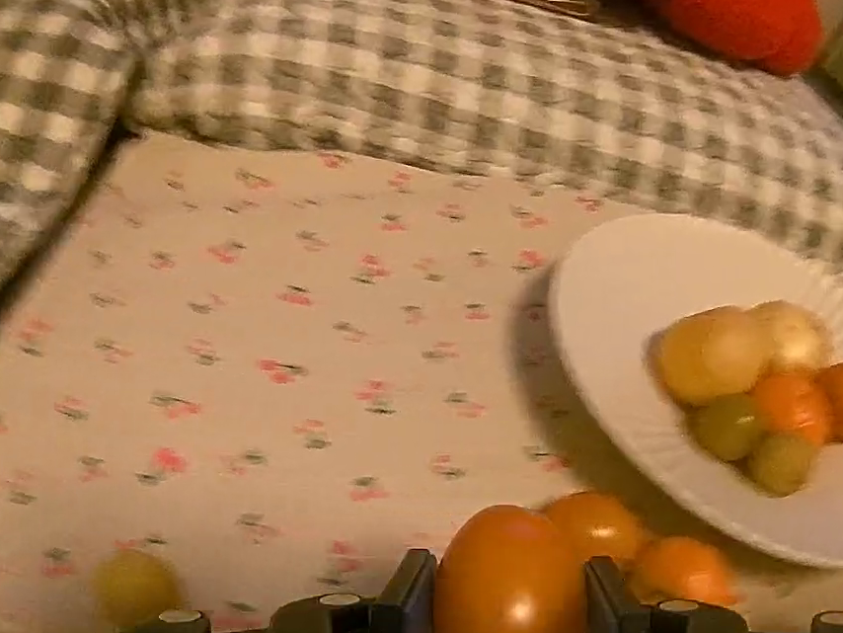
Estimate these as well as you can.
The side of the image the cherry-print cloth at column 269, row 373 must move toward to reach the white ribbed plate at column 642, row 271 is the right.
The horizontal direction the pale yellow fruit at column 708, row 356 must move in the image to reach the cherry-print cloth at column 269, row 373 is left.
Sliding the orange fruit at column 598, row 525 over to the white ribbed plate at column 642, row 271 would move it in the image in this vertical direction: up.
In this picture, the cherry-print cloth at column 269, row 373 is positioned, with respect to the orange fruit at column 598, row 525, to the left.
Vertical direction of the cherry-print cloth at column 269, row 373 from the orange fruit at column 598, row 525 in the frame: up
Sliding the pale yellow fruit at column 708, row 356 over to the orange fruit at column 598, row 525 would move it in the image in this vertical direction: down.
